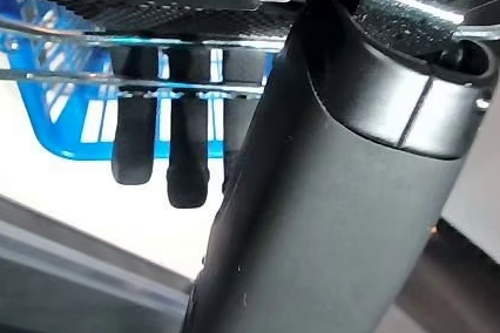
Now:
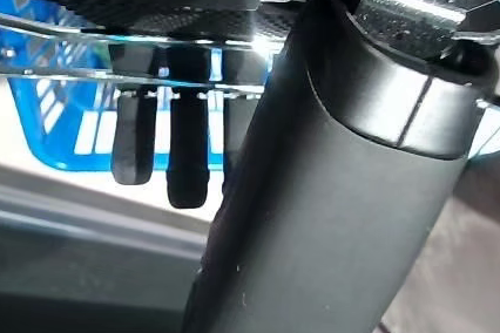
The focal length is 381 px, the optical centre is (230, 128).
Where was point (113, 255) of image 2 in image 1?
[13, 265]
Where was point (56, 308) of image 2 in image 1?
out of view
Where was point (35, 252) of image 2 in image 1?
out of view
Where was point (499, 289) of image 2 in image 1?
out of view
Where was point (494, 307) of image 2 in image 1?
out of view
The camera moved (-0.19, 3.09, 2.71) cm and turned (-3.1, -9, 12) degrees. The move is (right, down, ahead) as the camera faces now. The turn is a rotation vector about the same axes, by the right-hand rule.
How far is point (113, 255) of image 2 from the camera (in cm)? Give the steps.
In image 1: (13, 265)
Lens distortion: small
With the camera's turn undone = (13, 265) rotated by (3.1, 9, -12) degrees = (117, 267)
Shift in y = 267 - 255 = 12 px
Pixels from centre = 267 - 128 = 139 px
Depth = (focal length * move down - pixels from centre * move ahead) / shift = (381 * 3.09 - 139 * 2.71) / 12 = (1177.29 - 376.69) / 12 = 800.6 / 12 = 66.7 cm
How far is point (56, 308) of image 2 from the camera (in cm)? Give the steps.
In image 1: out of view, so can't triangulate
Depth by eye: about 66.7 cm
